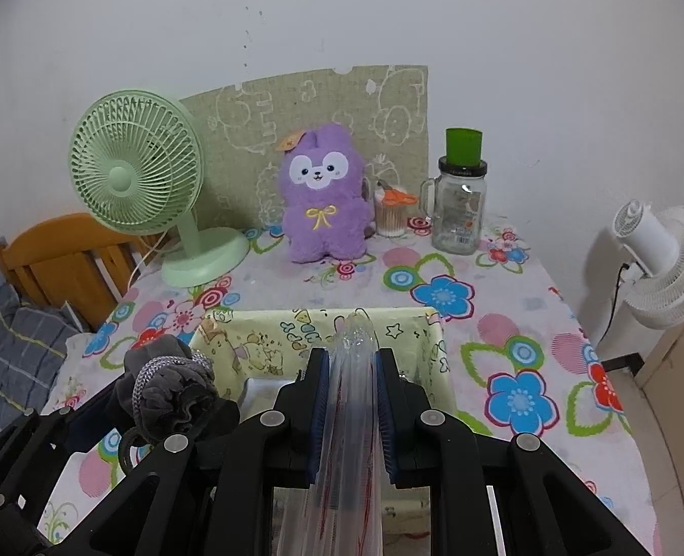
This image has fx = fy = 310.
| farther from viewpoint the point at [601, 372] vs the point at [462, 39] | point at [462, 39] |
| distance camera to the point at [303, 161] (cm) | 45.6 |
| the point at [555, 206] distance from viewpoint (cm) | 53.9 |
